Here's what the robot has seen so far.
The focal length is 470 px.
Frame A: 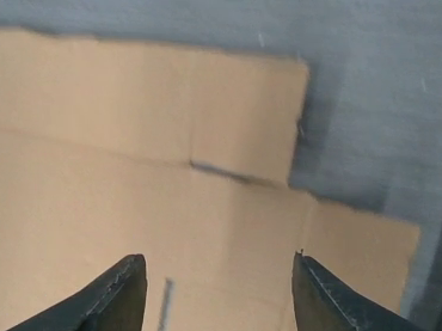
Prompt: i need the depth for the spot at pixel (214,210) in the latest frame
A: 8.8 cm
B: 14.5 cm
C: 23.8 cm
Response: C

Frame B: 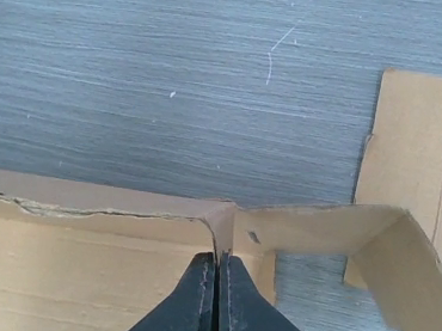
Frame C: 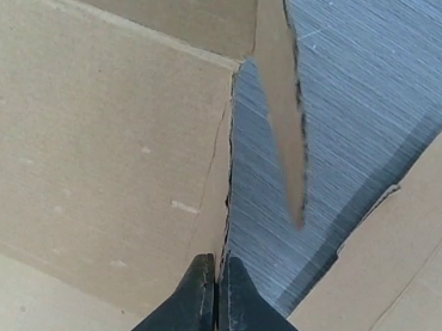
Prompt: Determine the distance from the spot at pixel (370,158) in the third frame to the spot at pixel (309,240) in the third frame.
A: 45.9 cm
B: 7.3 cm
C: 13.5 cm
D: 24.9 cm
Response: B

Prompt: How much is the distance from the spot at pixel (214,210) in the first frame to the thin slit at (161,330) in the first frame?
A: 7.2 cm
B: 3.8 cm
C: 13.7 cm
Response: A

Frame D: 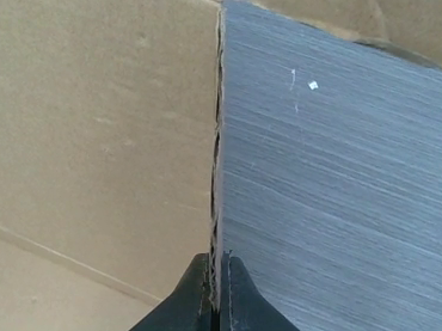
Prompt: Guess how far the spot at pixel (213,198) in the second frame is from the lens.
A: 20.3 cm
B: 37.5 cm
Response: B

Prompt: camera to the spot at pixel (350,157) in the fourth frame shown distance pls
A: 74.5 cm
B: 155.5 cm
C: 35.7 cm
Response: C

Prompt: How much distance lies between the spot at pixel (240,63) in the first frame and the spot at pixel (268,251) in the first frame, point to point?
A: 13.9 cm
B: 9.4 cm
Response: B

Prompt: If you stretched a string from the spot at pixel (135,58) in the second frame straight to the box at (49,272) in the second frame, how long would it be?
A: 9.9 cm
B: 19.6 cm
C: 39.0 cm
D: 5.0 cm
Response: B

